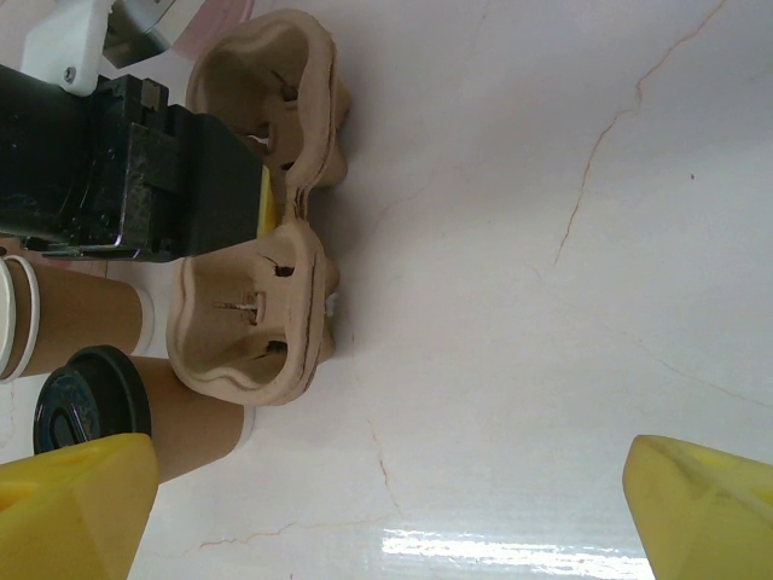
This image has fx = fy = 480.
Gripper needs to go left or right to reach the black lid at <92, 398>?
left
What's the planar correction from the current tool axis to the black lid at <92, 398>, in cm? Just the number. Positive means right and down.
-14.7, 8.0
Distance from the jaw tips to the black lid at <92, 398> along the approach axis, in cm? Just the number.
11.4
